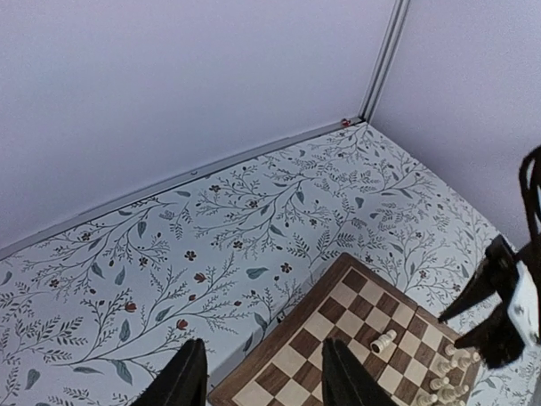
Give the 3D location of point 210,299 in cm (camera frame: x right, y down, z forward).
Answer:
(-8.0, 12.9, 38.8)

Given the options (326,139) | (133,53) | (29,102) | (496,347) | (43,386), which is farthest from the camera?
(326,139)

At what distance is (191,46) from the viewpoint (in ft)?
1.33

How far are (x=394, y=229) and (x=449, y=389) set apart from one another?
0.30 metres

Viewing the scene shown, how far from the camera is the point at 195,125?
512 mm

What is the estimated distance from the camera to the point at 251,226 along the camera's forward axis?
0.48 metres

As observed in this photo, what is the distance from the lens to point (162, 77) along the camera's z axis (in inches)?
16.06

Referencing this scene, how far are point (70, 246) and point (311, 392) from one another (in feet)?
1.31

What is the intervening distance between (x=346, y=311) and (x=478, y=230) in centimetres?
42.2

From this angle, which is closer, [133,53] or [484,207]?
[133,53]

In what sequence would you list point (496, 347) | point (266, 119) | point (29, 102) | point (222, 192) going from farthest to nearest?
1. point (266, 119)
2. point (222, 192)
3. point (29, 102)
4. point (496, 347)

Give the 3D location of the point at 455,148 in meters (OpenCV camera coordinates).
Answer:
(0.473, -0.138, 0.671)

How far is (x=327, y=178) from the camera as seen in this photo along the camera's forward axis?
0.60 metres

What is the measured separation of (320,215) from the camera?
52.7 cm

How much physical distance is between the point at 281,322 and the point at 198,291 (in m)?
0.12

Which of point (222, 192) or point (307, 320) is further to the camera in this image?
point (222, 192)

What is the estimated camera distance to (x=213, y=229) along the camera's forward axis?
1.541ft

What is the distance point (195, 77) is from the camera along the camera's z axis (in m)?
0.45

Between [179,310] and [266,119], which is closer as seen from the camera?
[179,310]

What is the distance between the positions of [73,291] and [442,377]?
1.713 feet

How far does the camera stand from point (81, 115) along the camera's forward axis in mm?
359

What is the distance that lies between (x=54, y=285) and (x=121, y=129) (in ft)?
0.84

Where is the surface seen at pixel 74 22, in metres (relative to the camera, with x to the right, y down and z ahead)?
(-0.239, -0.220, 0.271)
